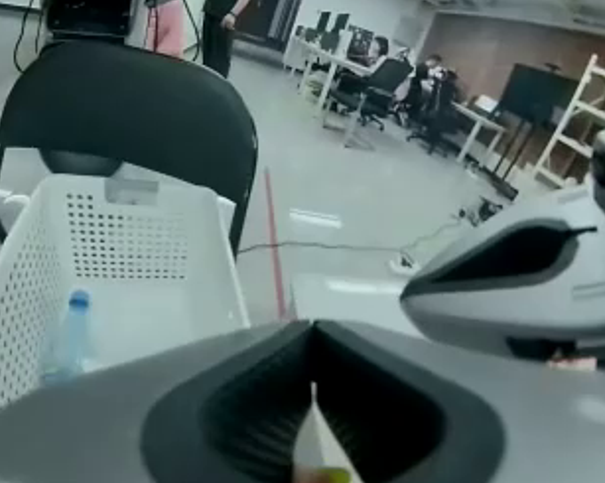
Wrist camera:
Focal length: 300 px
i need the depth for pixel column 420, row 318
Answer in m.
0.158 m
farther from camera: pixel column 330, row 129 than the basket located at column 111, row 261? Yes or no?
Yes
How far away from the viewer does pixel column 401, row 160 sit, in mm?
2997 mm
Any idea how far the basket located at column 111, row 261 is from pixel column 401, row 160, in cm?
301.9 cm
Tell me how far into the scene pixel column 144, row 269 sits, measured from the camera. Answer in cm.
49.4 cm
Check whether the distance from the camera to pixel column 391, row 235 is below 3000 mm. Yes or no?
Yes
